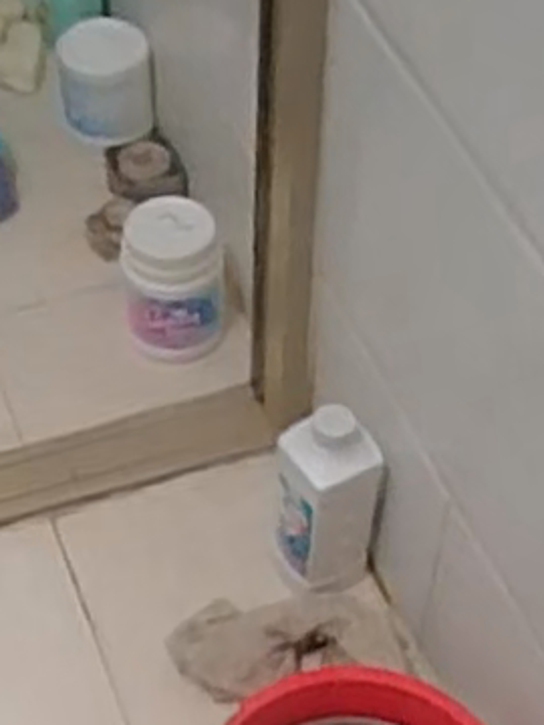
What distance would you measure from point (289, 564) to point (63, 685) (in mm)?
240

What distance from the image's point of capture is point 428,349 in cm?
121.5

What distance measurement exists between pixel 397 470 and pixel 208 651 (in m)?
0.240

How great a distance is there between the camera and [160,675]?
4.028 ft

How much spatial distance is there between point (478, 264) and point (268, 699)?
0.415 metres

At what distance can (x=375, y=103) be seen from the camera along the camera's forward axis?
1.232 m

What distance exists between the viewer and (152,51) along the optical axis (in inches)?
61.73

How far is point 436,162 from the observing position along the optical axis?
119.2cm

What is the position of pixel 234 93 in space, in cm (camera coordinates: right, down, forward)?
(-4.2, -29.8, 156.2)

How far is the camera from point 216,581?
1271 mm

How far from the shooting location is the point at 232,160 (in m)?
1.600

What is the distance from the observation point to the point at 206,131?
1.596 metres

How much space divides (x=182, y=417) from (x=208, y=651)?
0.301 m

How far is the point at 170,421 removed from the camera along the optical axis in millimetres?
1411

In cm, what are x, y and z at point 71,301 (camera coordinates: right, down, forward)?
(-22.4, -6.7, 152.7)

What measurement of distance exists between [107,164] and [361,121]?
0.506 m

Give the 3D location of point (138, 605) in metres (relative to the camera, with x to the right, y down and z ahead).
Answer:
(-0.129, 0.232, 1.266)
